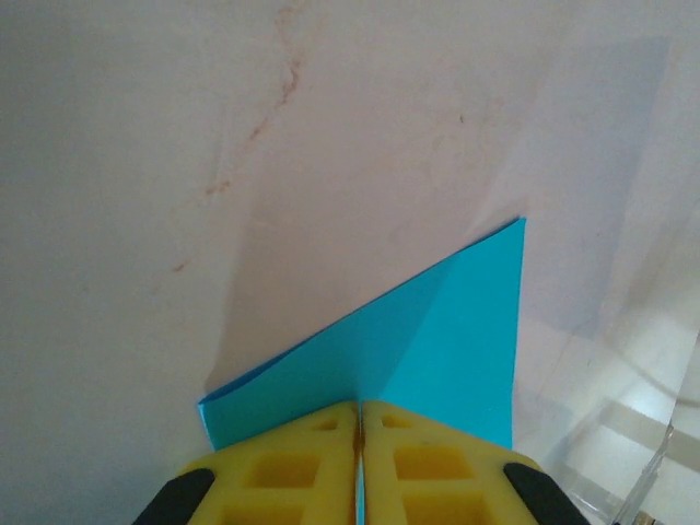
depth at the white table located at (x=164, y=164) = 54 millimetres.
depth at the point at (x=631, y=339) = 260 millimetres.
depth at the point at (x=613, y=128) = 149 millimetres.
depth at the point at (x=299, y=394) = 81 millimetres.
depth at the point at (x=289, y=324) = 75 millimetres.
